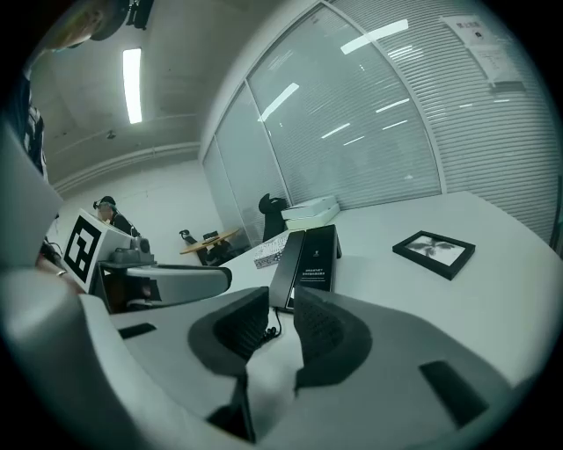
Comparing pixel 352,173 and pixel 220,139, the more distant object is pixel 220,139.
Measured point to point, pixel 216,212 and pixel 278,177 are 2.16 m apart.
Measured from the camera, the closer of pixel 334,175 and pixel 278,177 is pixel 334,175.
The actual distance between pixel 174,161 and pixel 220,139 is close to 1.53 m.
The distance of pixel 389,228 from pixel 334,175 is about 0.59 m.
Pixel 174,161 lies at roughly 2.34 m from the camera.
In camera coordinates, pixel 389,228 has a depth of 0.37 m.
